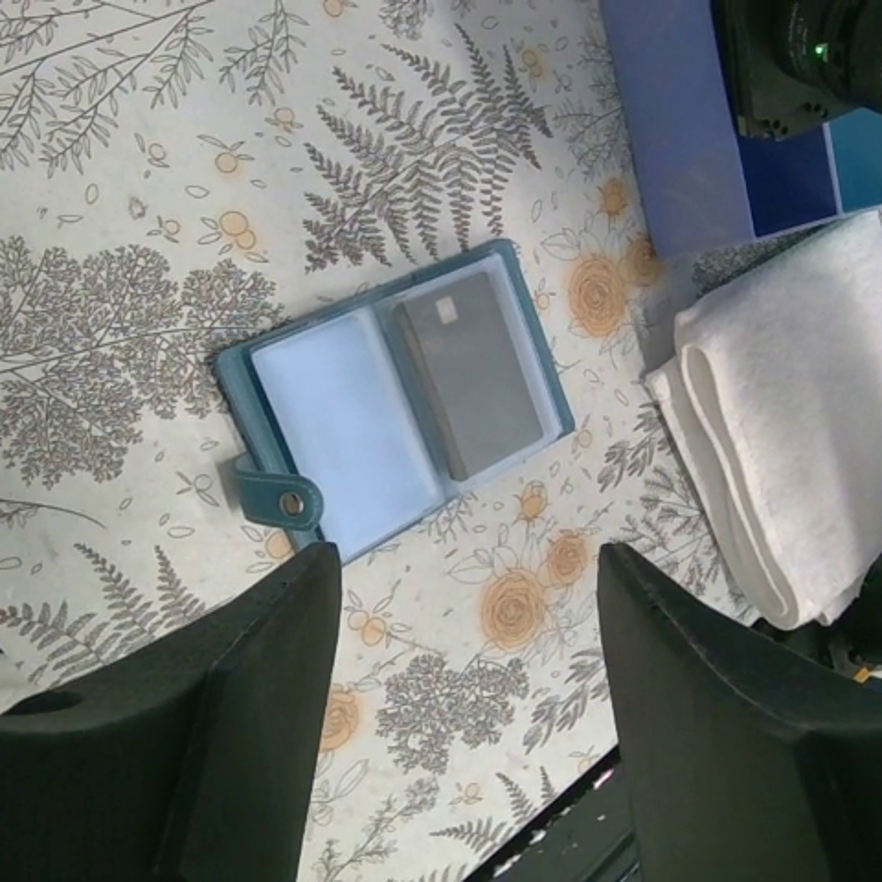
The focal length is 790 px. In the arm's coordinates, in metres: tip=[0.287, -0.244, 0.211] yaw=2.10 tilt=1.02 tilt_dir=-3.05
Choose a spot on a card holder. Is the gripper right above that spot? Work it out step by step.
Card holder: pixel (395, 395)
Where the gripper would land: (195, 498)
Offset right in the picture ≈ 0.083 m
Offset up in the picture ≈ 0.043 m
Picture right, in the arm's axes = (cos(yaw), sin(yaw)) = (cos(2.10), sin(2.10)) = (-0.505, 0.863)
Picture up, in the arm's axes = (-sin(yaw), cos(yaw)) = (-0.863, -0.505)
Move = offset right * picture right + offset up * picture up = 0.083 * (-0.505, 0.863) + 0.043 * (-0.863, -0.505) = (-0.079, 0.050) m
New position = tip + move = (0.287, -0.244) + (-0.079, 0.050) = (0.208, -0.194) m
Length of the move = sqrt((-0.079)^2 + 0.050^2) = 0.093 m
Lined up (within 0.02 m)? 0.093 >= 0.02, so no
